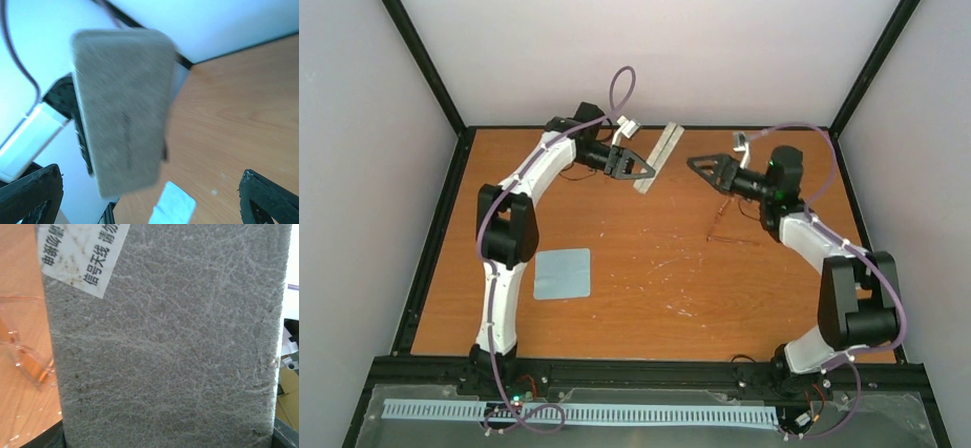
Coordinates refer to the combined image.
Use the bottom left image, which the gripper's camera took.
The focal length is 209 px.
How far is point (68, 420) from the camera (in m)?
0.063
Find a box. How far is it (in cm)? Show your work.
Location: (164, 345)
Endpoints: (51, 339), (281, 339)
Apparent size = 281 − 51 = 230 px
Real size ≈ 6.2 cm
Distance from the camera = focal length × real size ÷ apparent size = 209 × 6.2 ÷ 230 = 5.6 cm
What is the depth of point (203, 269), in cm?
5.1
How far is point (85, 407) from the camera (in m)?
0.062
